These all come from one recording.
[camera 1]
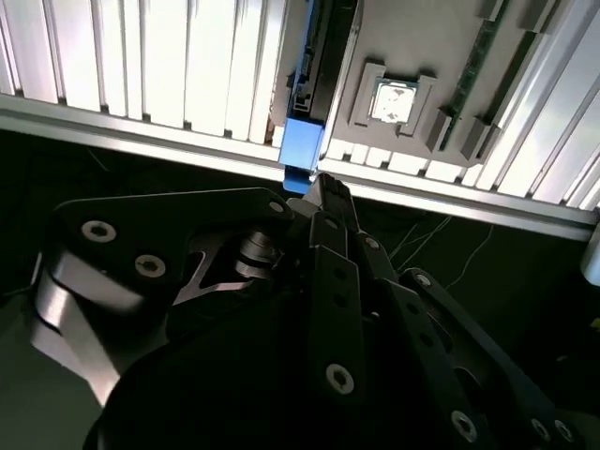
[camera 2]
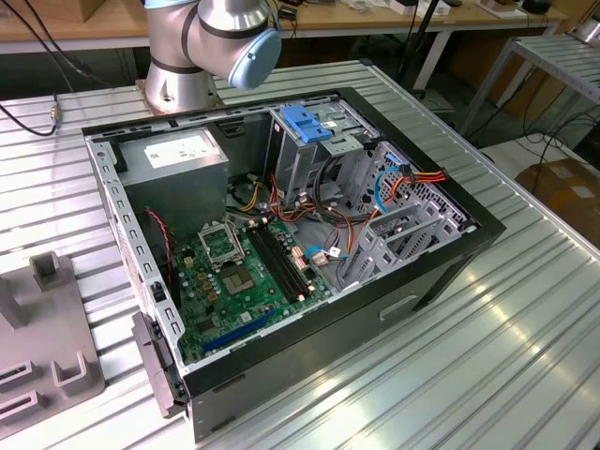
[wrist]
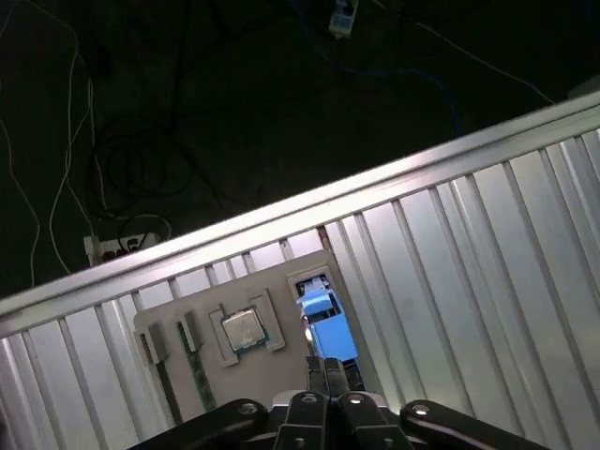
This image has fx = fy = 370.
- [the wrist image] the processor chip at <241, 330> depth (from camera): 35.2 cm
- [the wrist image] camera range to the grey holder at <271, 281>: 36.6 cm
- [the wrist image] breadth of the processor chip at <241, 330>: 3.4 cm
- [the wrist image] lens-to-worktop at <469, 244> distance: 37.4 cm
